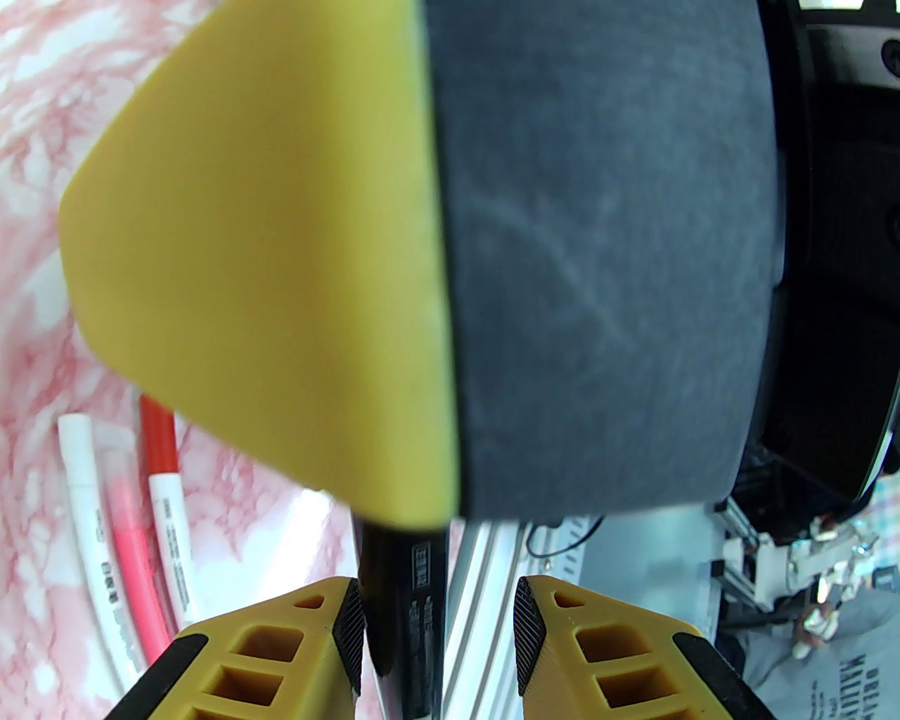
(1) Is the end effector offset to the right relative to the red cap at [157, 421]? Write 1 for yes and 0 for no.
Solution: 1
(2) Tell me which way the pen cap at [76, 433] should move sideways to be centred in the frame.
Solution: right
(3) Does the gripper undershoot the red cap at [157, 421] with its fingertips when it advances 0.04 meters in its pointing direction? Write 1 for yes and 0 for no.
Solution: 1
